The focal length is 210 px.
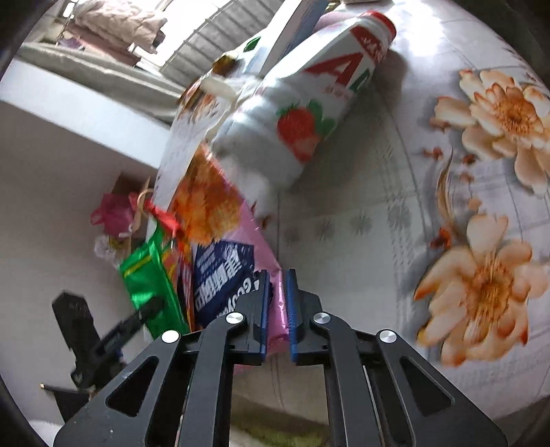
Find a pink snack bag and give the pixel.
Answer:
(220, 272)

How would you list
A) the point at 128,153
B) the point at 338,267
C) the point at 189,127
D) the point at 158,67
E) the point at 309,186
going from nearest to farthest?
the point at 338,267, the point at 309,186, the point at 189,127, the point at 128,153, the point at 158,67

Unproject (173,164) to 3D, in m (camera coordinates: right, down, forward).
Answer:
(-0.212, -0.127, 0.366)

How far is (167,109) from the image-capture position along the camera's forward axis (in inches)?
42.63

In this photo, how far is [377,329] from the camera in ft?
0.348

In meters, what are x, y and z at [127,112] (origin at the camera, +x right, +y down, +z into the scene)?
(-0.960, -0.728, 0.916)

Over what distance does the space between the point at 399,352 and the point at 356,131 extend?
151 millimetres

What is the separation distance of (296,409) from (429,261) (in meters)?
0.141

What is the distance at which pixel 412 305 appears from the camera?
0.321ft

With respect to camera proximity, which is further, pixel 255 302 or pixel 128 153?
pixel 128 153

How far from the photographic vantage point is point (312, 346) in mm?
67

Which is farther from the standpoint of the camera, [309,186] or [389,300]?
[309,186]

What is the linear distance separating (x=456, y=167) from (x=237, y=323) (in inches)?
5.91

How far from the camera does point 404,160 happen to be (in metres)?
0.119

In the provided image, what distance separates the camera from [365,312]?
4.48 inches

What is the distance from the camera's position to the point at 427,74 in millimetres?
112

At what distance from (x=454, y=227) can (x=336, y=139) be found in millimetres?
111

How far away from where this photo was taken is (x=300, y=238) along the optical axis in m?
0.155

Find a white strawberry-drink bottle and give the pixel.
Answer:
(303,103)
